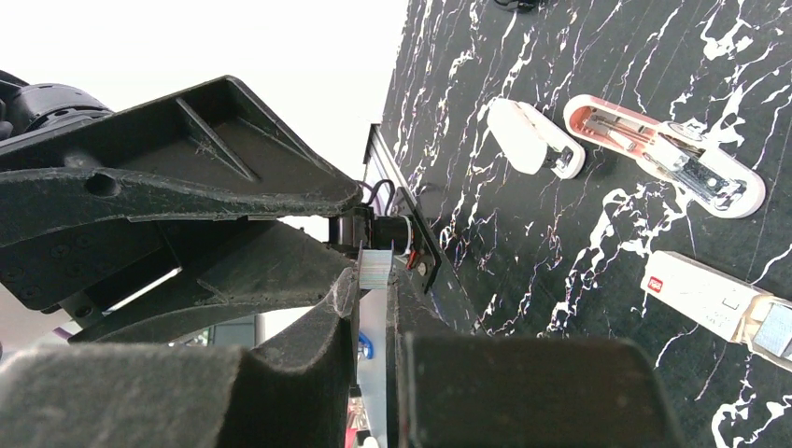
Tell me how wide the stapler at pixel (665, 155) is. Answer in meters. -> 0.034 meters
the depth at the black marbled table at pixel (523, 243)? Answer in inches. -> 15.4 inches
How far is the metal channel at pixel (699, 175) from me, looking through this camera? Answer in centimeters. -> 23.0 centimeters
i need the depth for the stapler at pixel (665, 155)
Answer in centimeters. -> 23.9 centimeters
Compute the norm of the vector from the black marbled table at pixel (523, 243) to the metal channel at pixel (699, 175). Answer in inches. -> 6.9 inches
